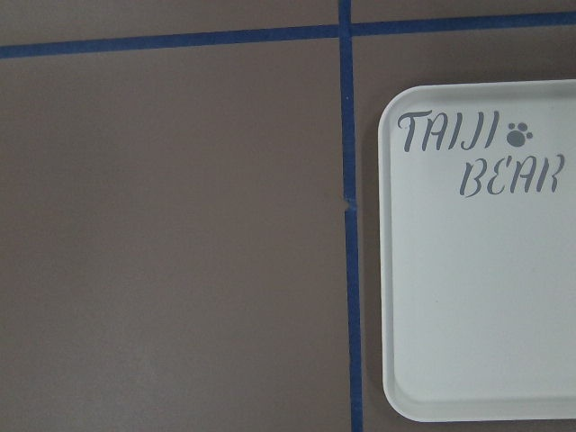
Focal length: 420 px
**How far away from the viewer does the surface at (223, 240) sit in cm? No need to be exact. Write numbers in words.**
thirty-seven centimetres

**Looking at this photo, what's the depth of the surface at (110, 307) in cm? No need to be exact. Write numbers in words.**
thirty-eight centimetres

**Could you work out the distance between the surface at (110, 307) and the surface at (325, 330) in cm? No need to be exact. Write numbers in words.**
nineteen centimetres

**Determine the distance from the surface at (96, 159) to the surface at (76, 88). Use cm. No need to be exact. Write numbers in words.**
seven centimetres

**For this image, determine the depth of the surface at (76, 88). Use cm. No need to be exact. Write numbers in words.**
thirty-seven centimetres

